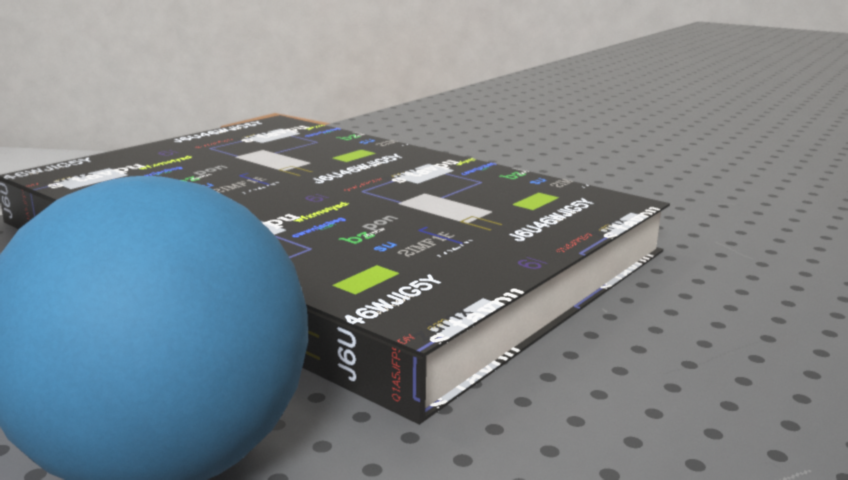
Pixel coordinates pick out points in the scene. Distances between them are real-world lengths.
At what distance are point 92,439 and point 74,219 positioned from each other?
1.35 inches

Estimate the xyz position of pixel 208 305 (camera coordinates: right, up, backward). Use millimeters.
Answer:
(-33, -10, -123)

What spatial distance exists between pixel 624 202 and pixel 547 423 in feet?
0.350

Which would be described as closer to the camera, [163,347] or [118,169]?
[163,347]

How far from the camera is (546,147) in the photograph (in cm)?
38.3

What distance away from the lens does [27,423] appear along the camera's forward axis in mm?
121

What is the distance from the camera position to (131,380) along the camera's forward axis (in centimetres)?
11.7

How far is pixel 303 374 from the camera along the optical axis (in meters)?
0.186

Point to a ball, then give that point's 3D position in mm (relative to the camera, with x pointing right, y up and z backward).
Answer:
(146, 332), at (-41, -14, -118)

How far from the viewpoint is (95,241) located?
12.2cm

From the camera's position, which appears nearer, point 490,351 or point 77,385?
point 77,385

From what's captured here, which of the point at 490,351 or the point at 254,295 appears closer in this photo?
the point at 254,295

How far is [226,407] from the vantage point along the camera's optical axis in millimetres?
126

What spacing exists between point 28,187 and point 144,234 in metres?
0.160

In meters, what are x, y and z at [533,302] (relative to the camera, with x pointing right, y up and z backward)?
(0.028, -0.016, -0.200)

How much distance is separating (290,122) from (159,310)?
0.239 meters

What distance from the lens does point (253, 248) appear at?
0.439 ft

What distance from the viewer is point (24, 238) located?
12.7 centimetres
